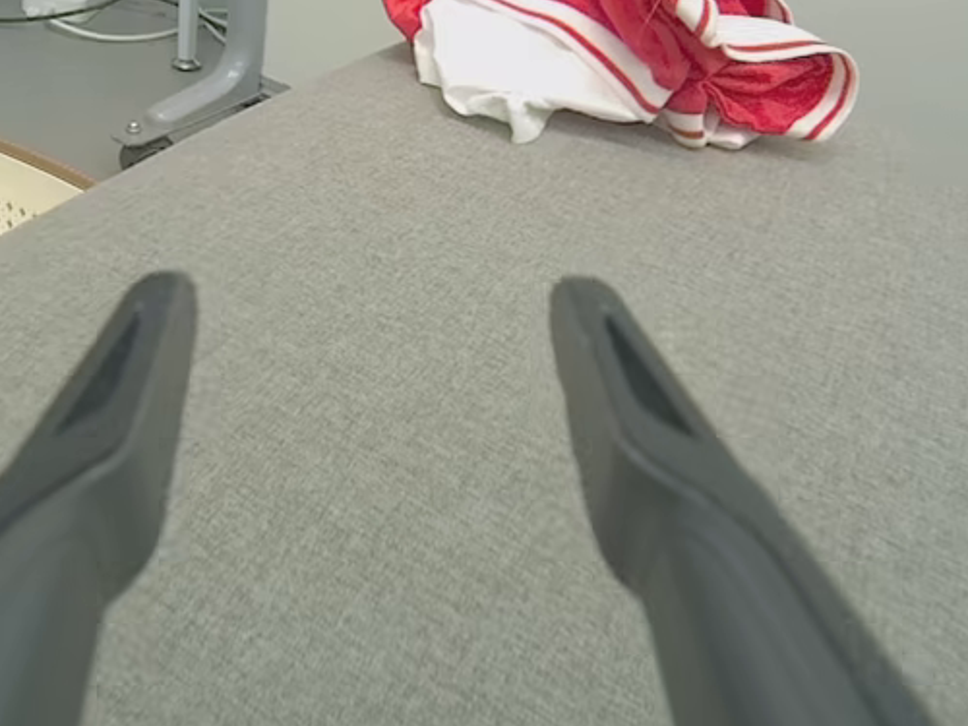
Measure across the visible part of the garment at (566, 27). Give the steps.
Physical size ≈ 20.3 cm
Endpoints: (393, 23), (813, 35)
Apparent size = sqrt((813 - 393)^2 + (35 - 23)^2) = 420 px
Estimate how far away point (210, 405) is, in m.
0.26
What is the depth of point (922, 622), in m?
0.23
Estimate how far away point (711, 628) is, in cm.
6.6
